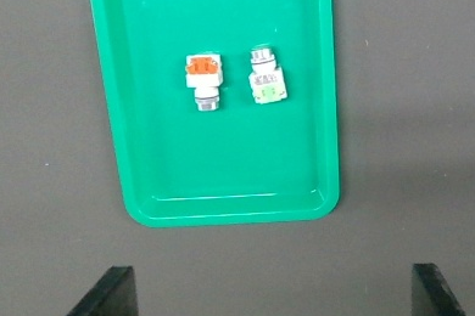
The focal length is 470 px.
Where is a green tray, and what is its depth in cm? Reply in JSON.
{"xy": [244, 162], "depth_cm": 59.3}
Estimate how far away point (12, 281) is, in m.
0.636
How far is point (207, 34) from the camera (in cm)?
55.2
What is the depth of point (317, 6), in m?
0.520
